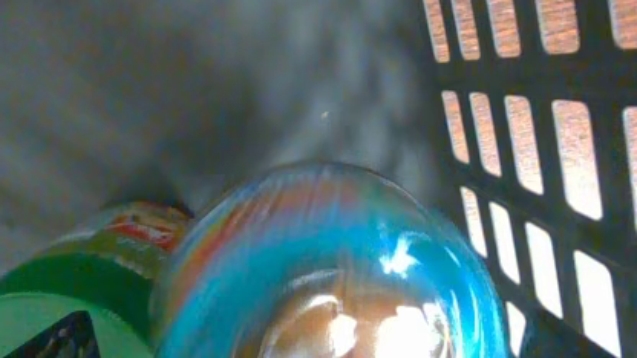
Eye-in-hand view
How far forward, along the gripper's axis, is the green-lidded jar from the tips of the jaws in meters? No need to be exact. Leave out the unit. 0.03
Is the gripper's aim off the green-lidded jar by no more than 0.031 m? No.
